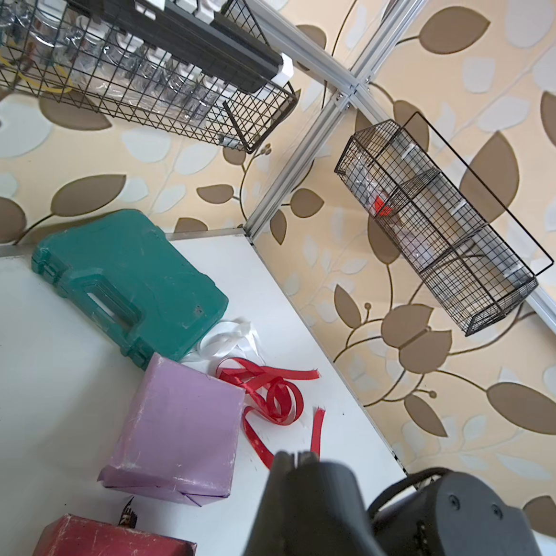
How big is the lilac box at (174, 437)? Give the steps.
Actual size ≈ 13.7 cm
Opposite edges: (127, 418), (233, 462)
Apparent size = √((233 − 127)² + (462 − 418)²) = 115 px
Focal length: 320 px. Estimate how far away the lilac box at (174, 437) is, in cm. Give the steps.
Depth = focal length × actual size ÷ apparent size = 320 × 13.7 ÷ 115 = 38.1 cm
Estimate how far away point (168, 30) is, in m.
0.232
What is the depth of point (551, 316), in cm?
55.4
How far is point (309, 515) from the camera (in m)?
0.069
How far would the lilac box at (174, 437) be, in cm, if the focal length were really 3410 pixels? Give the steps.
Depth = focal length × actual size ÷ apparent size = 3410 × 13.7 ÷ 115 = 406.2 cm
